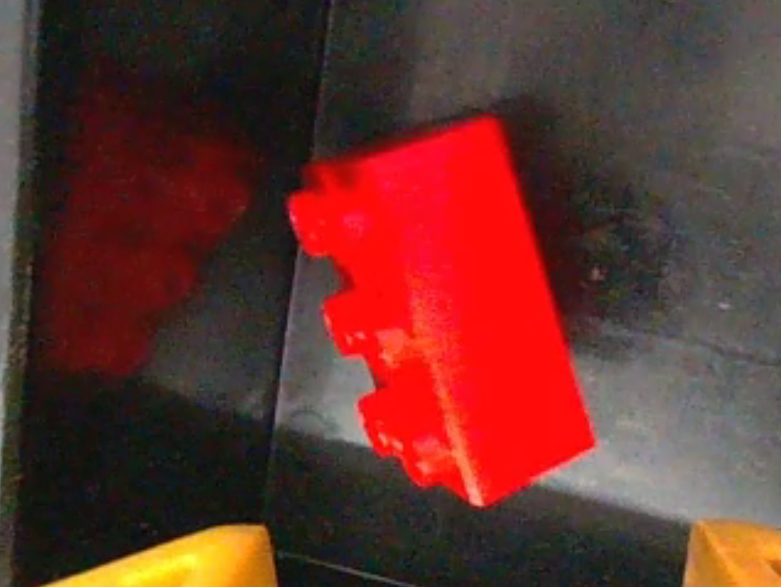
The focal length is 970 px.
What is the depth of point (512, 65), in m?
0.148
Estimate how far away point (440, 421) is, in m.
0.131
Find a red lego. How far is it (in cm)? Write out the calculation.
Pixel: (435, 305)
Edges: (388, 148), (498, 499)
Size in pixels = √((498 − 388)² + (499 − 148)²) = 368 px
Actual size ≈ 5.0 cm
Distance = focal length × actual size ÷ size in pixels = 970 × 5.0 ÷ 368 = 13.2 cm
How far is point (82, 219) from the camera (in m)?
0.094
